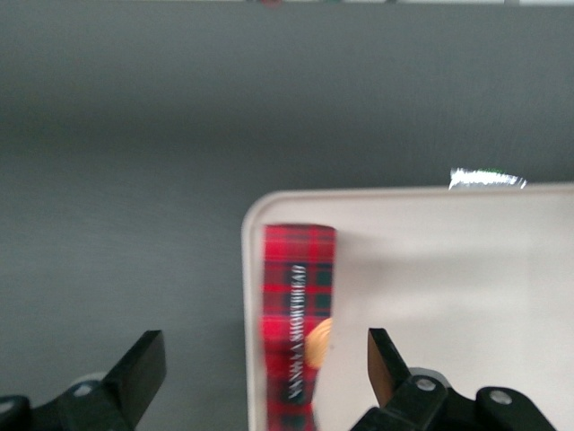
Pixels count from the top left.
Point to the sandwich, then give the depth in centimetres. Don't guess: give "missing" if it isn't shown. missing
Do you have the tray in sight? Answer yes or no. Yes
